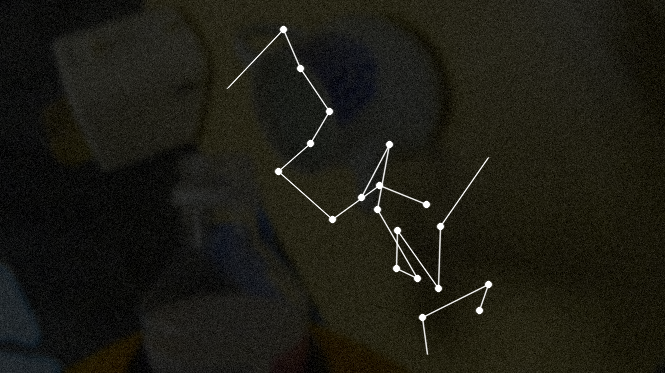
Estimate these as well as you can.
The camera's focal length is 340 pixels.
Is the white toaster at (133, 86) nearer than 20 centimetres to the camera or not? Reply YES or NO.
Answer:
NO
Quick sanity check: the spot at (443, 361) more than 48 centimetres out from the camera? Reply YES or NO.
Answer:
NO
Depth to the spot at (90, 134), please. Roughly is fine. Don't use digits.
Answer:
twenty-nine centimetres
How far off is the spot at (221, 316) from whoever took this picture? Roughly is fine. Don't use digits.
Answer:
ten centimetres
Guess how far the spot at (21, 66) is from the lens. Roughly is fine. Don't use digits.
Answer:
thirty-nine centimetres
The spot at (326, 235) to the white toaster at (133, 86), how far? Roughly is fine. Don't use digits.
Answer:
twenty-six centimetres
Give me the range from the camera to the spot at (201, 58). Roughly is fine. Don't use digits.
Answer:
thirty-two centimetres
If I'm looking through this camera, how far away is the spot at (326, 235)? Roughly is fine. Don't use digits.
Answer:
thirty-three centimetres
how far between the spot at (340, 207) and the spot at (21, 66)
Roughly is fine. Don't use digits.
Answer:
sixty-five centimetres
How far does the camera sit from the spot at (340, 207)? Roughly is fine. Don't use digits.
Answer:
twenty-nine centimetres
